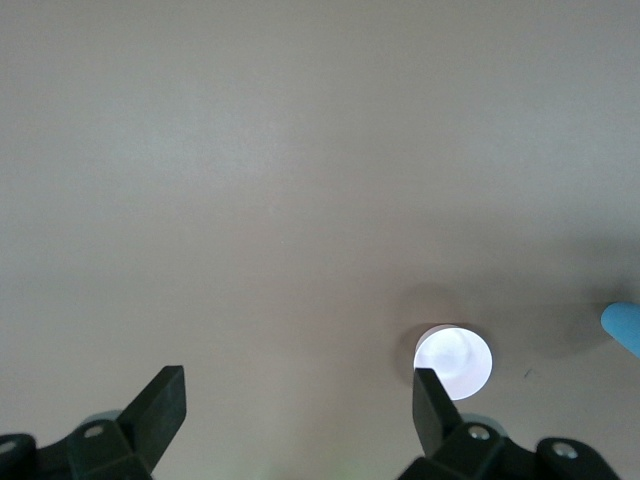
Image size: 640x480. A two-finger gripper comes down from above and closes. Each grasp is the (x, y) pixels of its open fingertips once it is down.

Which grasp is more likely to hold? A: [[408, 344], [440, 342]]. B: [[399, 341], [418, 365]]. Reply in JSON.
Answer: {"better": "A", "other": "off_balance"}

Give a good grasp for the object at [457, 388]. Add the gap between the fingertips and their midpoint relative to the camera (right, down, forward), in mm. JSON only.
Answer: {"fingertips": [[429, 322], [444, 343]], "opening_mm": 44, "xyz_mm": [181, 141, 617]}

